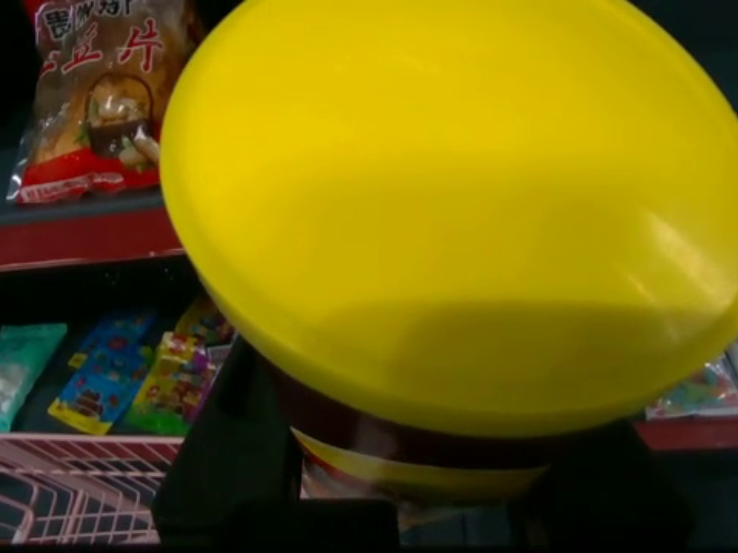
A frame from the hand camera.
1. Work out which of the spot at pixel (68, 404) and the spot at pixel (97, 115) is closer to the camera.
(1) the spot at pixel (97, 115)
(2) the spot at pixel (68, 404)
1
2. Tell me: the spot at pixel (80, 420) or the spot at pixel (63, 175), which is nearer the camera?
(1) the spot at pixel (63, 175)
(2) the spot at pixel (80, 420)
1
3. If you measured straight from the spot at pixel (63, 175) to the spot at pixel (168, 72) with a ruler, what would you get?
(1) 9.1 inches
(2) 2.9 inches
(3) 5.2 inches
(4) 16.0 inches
3
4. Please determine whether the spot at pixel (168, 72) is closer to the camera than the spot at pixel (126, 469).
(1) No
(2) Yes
2
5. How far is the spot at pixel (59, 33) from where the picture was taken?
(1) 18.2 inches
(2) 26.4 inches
1
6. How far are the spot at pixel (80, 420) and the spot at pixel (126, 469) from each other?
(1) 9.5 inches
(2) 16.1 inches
1
